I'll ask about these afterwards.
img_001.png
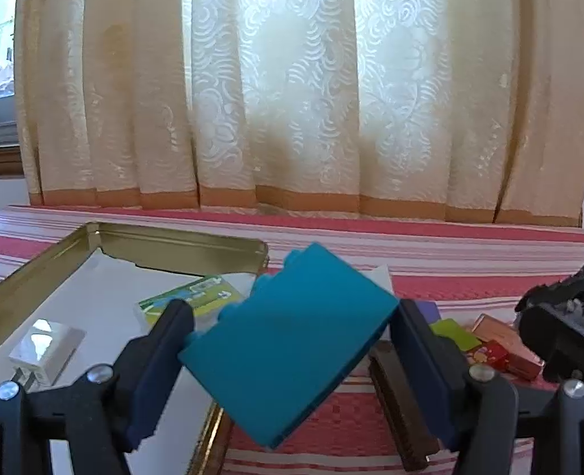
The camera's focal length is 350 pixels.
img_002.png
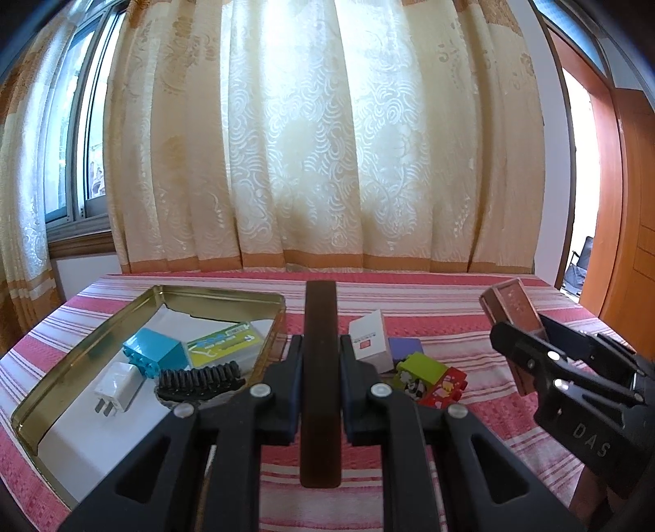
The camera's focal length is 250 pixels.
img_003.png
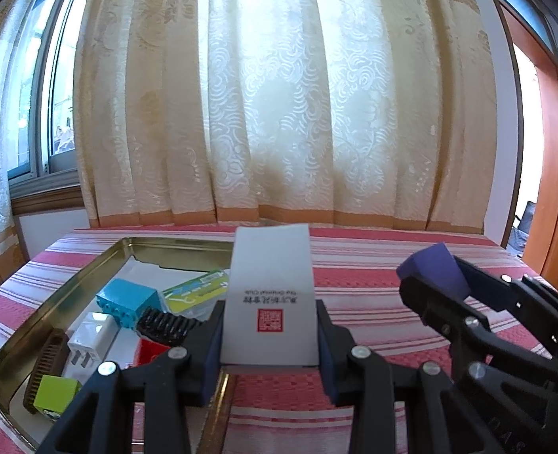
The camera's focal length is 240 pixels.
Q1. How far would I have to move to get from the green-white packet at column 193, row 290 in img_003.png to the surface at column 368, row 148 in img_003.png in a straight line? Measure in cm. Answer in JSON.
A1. {"answer_cm": 41.8}

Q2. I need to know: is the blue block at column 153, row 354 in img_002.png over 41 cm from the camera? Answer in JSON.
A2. {"answer": false}

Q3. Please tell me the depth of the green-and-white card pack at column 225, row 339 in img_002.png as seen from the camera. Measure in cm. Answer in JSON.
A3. {"answer_cm": 22.8}

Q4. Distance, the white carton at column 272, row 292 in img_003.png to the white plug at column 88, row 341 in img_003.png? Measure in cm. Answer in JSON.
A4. {"answer_cm": 18.0}

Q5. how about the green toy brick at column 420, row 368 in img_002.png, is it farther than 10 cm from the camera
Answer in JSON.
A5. {"answer": true}

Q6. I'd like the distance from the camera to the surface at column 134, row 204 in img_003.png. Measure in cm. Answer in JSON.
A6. {"answer_cm": 46.4}

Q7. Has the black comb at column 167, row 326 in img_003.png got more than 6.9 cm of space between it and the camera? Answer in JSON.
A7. {"answer": true}

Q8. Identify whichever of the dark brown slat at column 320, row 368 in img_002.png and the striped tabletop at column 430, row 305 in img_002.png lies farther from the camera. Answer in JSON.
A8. {"answer": "striped tabletop"}

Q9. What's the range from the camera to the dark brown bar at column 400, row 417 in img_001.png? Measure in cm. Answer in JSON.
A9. {"answer_cm": 17.3}

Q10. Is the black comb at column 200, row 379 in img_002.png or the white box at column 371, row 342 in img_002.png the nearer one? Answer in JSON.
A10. {"answer": "black comb"}

